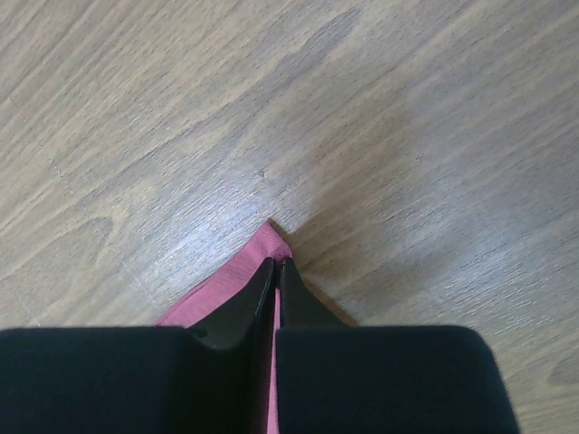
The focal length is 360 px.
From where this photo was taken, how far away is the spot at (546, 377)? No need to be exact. The camera is 14 cm from the spot at (546, 377).
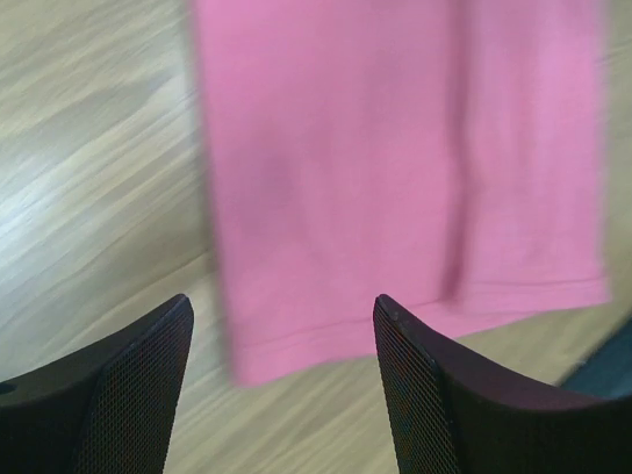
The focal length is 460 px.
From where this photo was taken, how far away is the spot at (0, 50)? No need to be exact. The camera is 19 cm from the spot at (0, 50).
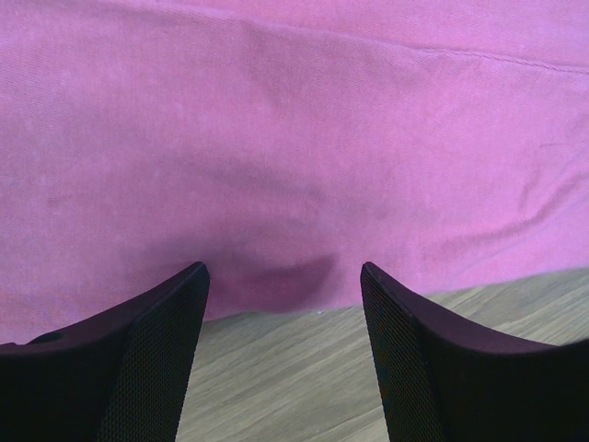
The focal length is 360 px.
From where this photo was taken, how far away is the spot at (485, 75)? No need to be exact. The camera is 17 cm from the spot at (485, 75).
